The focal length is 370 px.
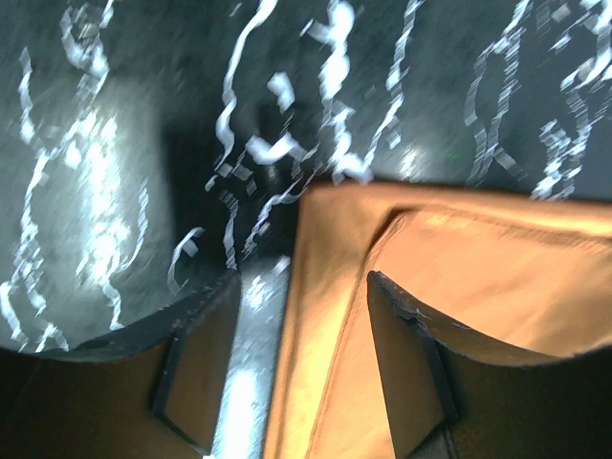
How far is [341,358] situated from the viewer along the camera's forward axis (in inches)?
6.80

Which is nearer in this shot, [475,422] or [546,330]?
[475,422]

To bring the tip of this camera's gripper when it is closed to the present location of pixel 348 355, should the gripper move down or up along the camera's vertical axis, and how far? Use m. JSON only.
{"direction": "down", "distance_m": 0.038}

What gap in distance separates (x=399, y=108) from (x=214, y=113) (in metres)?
0.069

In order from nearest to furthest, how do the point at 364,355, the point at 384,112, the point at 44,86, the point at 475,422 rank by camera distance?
the point at 475,422
the point at 44,86
the point at 384,112
the point at 364,355

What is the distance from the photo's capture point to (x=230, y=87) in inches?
4.93

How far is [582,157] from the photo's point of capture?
171mm

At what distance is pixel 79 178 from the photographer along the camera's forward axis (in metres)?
0.124

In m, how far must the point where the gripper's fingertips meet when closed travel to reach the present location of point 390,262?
0.039

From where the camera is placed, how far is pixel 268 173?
0.456 feet

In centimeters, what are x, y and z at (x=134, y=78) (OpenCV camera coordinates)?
(-5.5, -4.9, 11.7)

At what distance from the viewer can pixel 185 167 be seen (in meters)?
0.131

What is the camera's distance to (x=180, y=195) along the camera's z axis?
0.440ft

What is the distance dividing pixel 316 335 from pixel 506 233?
0.101m

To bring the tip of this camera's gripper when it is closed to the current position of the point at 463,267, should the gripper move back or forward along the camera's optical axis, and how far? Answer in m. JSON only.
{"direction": "forward", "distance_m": 0.026}

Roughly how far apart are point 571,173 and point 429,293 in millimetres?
87

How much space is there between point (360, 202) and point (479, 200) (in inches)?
2.29

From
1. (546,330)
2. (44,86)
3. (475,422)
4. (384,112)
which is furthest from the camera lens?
(546,330)

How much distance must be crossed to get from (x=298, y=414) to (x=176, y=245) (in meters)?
0.099

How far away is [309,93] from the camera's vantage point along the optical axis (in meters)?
0.132

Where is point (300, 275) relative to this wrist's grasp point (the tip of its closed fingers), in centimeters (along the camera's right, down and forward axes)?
(-0.1, -0.2, 0.5)

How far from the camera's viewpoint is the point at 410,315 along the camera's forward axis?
100 millimetres

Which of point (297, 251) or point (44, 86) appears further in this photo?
point (297, 251)

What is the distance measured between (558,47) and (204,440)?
0.634 feet

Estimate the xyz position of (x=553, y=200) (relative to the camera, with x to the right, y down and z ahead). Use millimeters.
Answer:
(117, -16, 176)

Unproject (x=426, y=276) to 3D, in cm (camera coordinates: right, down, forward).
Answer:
(5.3, 2.0, 16.8)
